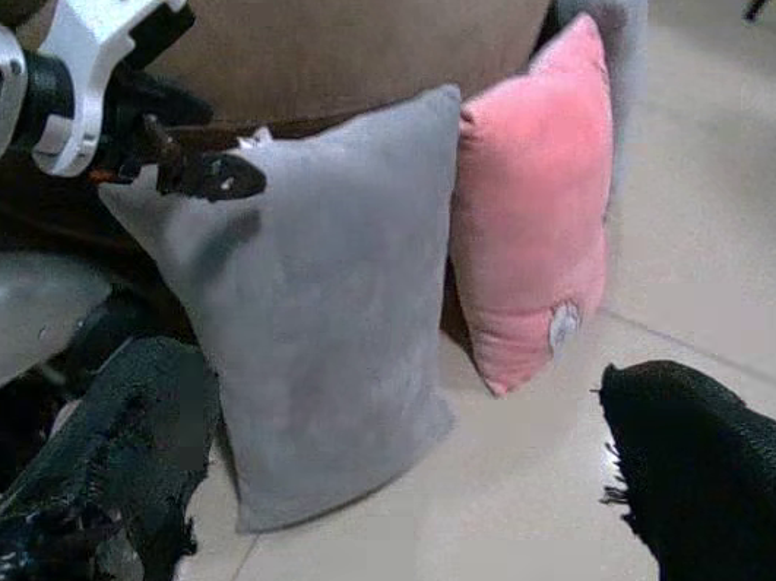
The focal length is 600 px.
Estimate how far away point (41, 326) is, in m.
0.393
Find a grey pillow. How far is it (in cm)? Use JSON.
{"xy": [316, 292], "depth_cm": 44.8}
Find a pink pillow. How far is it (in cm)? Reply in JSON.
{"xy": [535, 222], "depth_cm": 61.2}
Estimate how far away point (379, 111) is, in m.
0.453
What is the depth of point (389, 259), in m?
0.469
